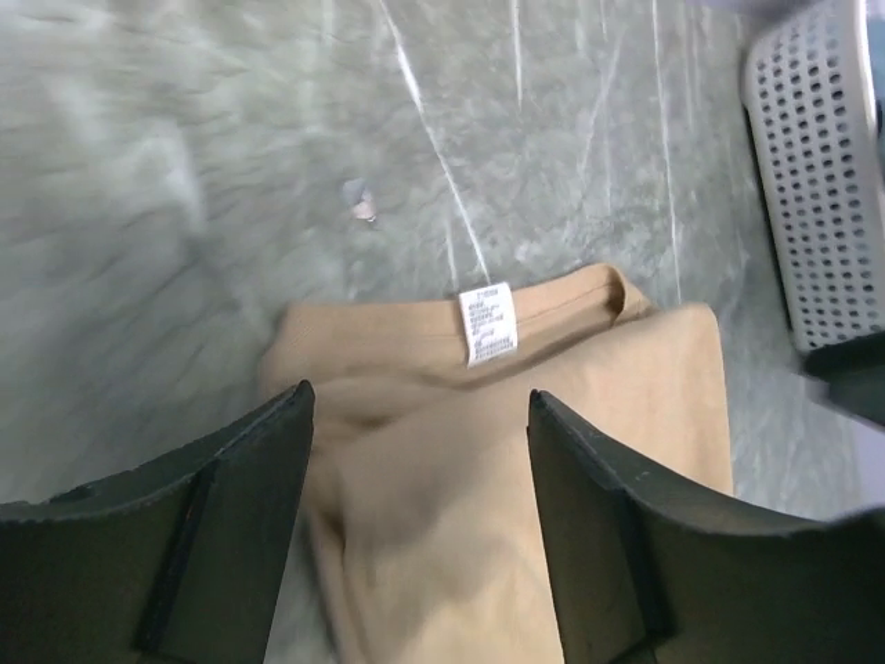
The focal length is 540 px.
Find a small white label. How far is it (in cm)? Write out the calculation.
Location: (487, 307)
Edges: (485, 288), (494, 357)
Size in the image = √((494 - 485)² + (357 - 288)²) = 70 px
True size ≈ 2.8 cm
Depth = focal length × true size / size in the image = 540 × 2.8 / 70 = 21.6 cm
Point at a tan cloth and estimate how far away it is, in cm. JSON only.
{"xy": [419, 497], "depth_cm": 16.4}
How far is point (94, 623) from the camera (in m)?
0.06
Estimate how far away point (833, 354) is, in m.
0.30
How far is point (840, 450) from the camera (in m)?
0.60
